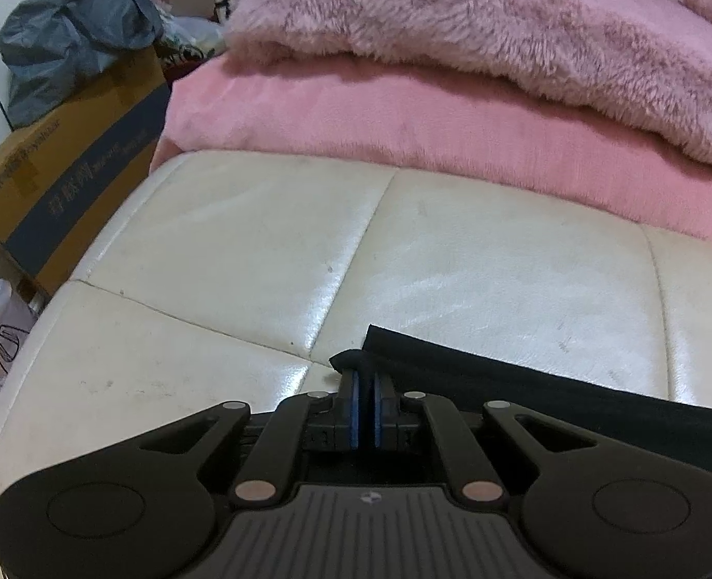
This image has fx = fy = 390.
pixel [209, 78]/pixel [154, 107] farther from lens: Pixel [154, 107].
pixel [418, 540]/pixel [590, 31] closer to camera: Pixel [418, 540].
deeper object, pixel [240, 395] vs pixel [355, 47]: Pixel [355, 47].
depth reading for pixel [526, 80]: 0.244 m.
